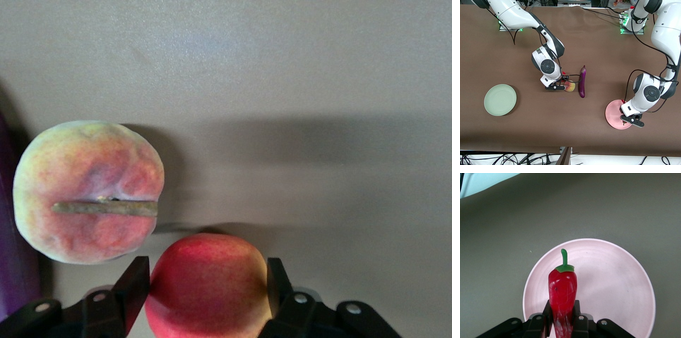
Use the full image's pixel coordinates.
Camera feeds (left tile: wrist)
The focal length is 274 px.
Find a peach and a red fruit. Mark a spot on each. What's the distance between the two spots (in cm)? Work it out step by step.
Peach: pixel (89, 191), depth ≈ 12.7 cm
Red fruit: pixel (208, 281), depth ≈ 14.0 cm
Gap in the image plane ≈ 7.3 cm
Depth gap = 14.0 - 12.7 = 1.3 cm
Straight-line distance = sqrt(gap in the image plane^2 + depth gap^2) = sqrt(7.3^2 + 1.3^2) = 7.4 cm
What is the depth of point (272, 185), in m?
0.185
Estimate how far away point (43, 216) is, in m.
0.120
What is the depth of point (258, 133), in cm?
17.6
